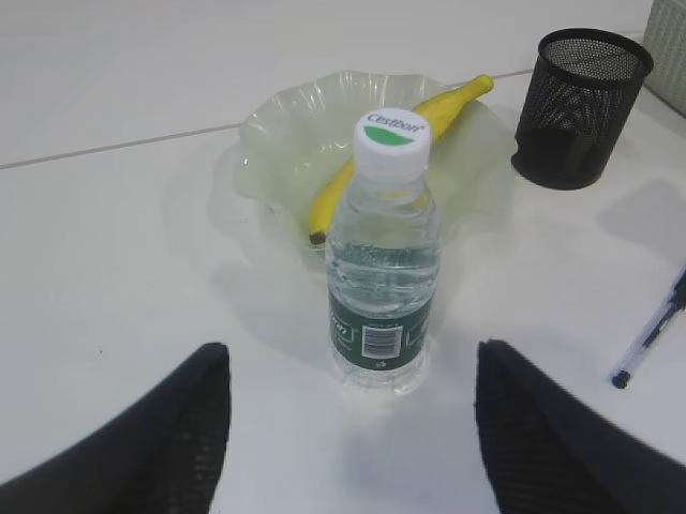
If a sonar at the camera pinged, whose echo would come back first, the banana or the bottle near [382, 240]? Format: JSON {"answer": "the bottle"}
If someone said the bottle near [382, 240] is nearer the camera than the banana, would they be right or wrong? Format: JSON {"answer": "right"}
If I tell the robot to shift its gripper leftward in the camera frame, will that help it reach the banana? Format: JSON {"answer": "no"}
